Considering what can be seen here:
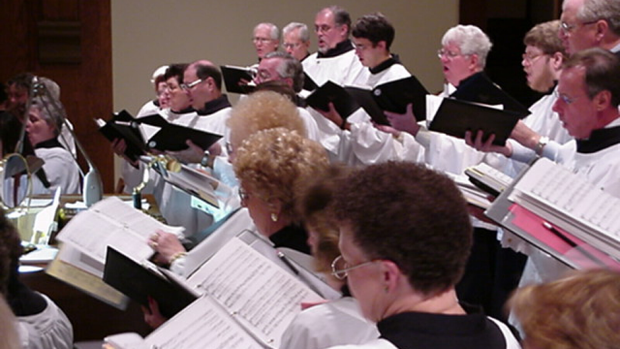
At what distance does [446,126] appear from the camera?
3906 millimetres

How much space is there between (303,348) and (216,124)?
414 centimetres

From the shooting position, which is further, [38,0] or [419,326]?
[38,0]

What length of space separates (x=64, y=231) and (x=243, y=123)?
76cm

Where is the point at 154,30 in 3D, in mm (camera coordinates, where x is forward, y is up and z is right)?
(9539, 1433, -1549)

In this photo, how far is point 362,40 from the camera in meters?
6.58

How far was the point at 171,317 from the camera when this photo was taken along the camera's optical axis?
102 inches

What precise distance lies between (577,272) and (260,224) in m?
1.44

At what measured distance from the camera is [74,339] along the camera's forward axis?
3932 millimetres

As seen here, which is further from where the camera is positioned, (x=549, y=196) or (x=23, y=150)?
(x=23, y=150)

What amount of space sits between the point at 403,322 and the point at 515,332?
0.45 meters

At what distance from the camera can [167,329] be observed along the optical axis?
2.19 meters

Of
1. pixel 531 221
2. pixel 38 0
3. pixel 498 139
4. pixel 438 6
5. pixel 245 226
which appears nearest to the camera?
pixel 531 221

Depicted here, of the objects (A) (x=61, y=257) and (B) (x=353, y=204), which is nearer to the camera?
(B) (x=353, y=204)

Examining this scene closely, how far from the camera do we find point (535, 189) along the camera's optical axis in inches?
109

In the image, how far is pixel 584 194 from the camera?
9.16 feet

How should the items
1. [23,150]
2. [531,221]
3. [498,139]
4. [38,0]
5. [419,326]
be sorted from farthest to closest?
[38,0]
[23,150]
[498,139]
[531,221]
[419,326]

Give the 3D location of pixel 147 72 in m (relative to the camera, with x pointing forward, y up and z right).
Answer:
(9.53, 1.02, -1.62)

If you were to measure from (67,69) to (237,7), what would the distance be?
1.92 m

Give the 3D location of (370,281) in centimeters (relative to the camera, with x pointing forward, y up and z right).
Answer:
(178, -20, 11)

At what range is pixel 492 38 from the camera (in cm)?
1154

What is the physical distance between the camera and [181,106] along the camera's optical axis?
21.3 ft

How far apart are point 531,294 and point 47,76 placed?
25.9 feet
